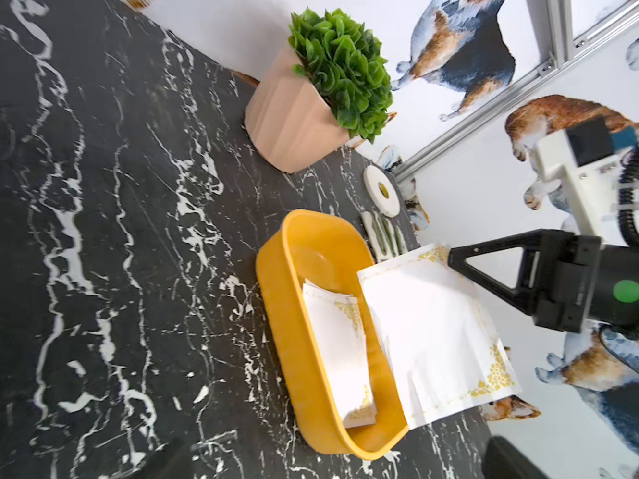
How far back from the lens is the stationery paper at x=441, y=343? That's 0.29 m.
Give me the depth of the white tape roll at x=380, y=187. I'd say 0.73 m.
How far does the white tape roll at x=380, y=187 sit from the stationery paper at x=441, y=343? The distance is about 0.51 m.
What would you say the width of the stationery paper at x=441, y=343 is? I'd put it at 0.10 m.
